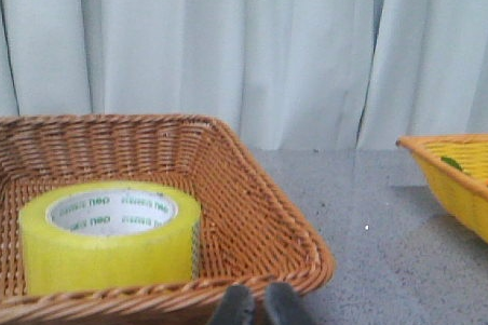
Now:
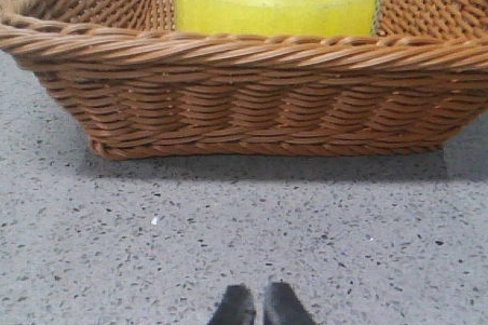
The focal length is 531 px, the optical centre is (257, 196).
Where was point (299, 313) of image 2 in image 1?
on the gripper
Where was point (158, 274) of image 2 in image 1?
out of view
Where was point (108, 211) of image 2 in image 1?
out of view
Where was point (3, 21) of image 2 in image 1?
out of view
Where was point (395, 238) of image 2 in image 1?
out of view
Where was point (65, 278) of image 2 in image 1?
out of view
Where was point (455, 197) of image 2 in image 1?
out of view
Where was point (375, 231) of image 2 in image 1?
out of view
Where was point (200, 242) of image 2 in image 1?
out of view
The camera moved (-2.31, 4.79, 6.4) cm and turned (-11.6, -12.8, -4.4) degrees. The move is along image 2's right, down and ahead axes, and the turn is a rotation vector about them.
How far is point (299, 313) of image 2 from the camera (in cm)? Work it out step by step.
Same point in image 1: it moves with the camera, so can't triangulate
Depth: about 9.6 cm
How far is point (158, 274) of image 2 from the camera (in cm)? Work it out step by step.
Same point in image 1: out of view, so can't triangulate
Depth: about 19.1 cm
